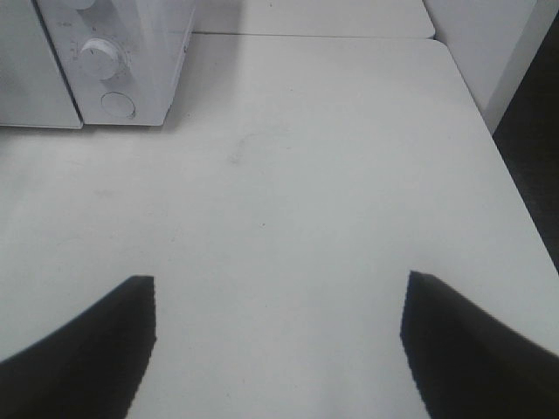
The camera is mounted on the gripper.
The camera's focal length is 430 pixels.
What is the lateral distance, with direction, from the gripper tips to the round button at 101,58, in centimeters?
Estimate: 16.8 cm to the left.
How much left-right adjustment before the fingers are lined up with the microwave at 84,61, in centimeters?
Looks like 18.6 cm to the left.
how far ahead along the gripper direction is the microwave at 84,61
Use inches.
14.1 in along the approach axis.
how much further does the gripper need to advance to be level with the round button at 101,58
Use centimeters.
Still 35.5 cm.
